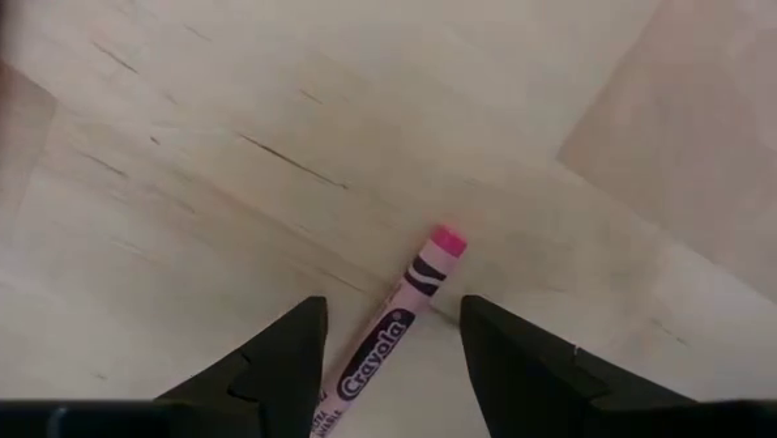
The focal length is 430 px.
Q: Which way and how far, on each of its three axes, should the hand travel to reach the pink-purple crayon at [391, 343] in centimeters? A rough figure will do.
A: Move the gripper 0 centimetres to the left, 0 centimetres down and 1 centimetre back.
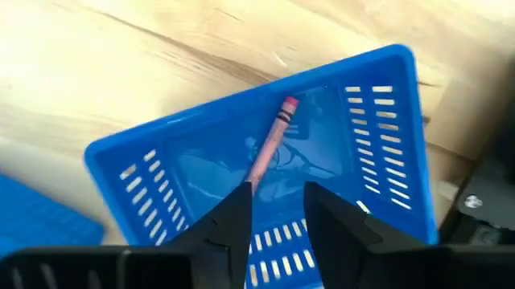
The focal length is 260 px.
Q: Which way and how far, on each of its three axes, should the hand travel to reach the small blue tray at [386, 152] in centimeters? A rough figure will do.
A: Move the gripper 6 centimetres to the right, 0 centimetres up and 4 centimetres forward.
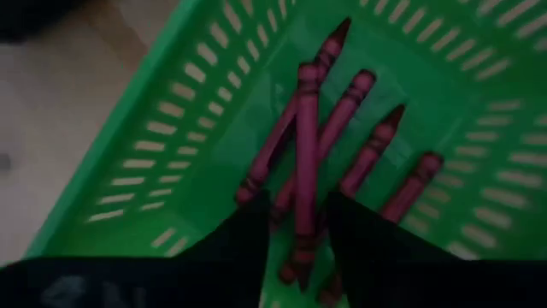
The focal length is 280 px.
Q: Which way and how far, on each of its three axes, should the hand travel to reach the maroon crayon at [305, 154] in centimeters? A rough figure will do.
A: Move the gripper 0 centimetres to the right, 2 centimetres up and 0 centimetres forward.
